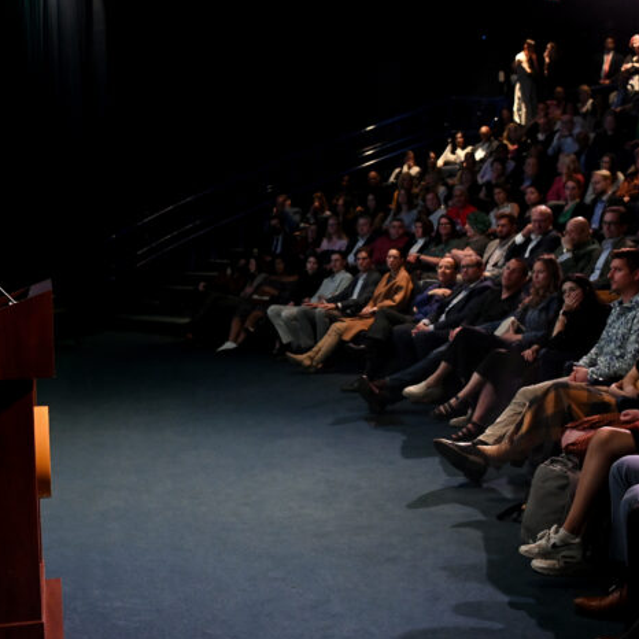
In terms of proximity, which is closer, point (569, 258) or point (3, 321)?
point (3, 321)

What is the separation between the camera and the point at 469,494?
3922 mm

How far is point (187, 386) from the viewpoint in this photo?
20.9 ft

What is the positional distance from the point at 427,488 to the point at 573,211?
3834 millimetres

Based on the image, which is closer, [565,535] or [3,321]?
[3,321]

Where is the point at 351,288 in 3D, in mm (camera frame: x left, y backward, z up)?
(-279, -7689, 270)

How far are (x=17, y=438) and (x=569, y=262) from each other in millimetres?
4579

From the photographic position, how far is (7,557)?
212cm

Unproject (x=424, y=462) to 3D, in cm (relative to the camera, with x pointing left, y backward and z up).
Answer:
(-52, -442, -71)

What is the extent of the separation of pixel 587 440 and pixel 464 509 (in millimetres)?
785

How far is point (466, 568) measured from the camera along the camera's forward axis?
309 cm

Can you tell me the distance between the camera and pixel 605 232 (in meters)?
5.93

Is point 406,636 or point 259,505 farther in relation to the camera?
point 259,505

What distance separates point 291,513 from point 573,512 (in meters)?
1.15

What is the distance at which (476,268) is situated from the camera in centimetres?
610

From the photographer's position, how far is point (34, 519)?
2.14 m

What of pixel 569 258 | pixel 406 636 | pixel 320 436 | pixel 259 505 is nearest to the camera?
pixel 406 636

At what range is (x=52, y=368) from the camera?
2027mm

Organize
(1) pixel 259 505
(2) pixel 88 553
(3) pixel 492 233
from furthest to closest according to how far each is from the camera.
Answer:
(3) pixel 492 233 → (1) pixel 259 505 → (2) pixel 88 553

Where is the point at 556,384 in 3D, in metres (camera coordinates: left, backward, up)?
(-0.96, -3.64, -0.26)

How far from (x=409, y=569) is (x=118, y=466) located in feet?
5.91

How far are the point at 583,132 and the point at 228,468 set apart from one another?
5884 mm

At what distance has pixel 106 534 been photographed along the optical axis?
338 cm
